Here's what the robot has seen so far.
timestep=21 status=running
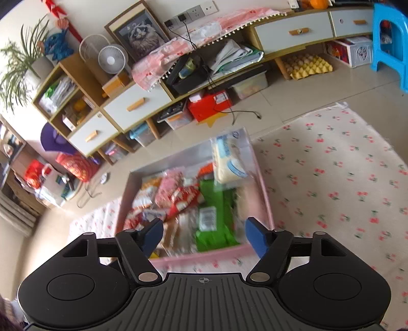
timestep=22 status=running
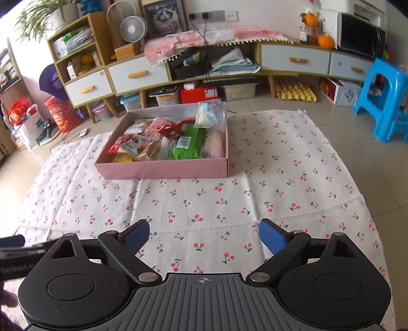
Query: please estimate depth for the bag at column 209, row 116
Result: ~0.353 metres
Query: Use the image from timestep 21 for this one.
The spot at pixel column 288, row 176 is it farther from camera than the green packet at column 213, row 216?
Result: Yes
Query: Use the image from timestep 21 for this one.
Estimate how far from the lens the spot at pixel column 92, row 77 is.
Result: ~0.896 metres
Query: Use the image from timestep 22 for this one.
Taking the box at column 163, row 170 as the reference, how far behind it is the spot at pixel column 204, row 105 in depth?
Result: ~0.069 metres
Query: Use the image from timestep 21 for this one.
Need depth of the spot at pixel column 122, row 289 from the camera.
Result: ~0.048 metres
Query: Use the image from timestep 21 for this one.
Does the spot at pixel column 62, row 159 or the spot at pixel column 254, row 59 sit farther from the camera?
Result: The spot at pixel column 62, row 159
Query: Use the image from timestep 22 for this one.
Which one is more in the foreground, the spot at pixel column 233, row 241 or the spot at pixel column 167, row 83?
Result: The spot at pixel column 233, row 241
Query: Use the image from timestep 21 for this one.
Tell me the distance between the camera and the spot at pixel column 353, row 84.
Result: ~0.690 metres
